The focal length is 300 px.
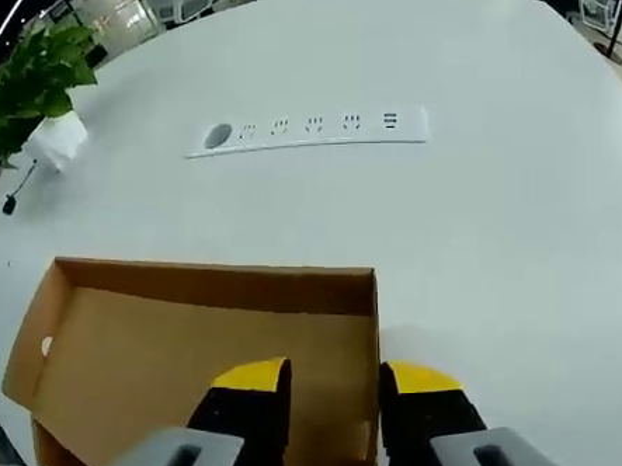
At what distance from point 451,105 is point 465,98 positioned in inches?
1.04

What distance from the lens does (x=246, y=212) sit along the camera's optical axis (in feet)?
0.942

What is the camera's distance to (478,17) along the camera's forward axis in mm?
391

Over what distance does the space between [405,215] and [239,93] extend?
0.307 meters

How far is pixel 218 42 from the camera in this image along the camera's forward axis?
1.740 feet

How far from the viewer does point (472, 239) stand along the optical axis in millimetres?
221

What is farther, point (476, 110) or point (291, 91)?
point (291, 91)

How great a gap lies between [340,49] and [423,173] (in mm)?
272

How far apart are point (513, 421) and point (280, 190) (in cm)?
29.3

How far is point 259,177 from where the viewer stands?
1.000 ft

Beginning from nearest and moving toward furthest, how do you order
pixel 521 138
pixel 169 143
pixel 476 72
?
pixel 521 138
pixel 476 72
pixel 169 143

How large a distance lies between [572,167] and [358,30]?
0.398 metres

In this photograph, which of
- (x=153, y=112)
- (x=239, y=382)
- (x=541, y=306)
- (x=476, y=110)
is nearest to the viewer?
(x=239, y=382)

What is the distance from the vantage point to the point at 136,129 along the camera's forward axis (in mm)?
436

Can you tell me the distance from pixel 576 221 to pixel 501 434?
0.261 meters

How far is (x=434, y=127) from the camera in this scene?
0.283 meters

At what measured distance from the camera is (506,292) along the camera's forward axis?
0.195 meters

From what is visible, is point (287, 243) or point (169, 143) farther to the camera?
point (169, 143)

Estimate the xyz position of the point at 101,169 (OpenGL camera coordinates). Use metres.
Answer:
(-0.368, 0.110, -0.416)

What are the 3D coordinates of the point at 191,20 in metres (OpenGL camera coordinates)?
(-0.985, 1.704, -1.788)

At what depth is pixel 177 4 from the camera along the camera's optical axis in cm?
163.7

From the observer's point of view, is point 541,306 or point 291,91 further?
point 291,91

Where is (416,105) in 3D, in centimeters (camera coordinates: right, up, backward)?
(12.0, 14.6, -30.3)
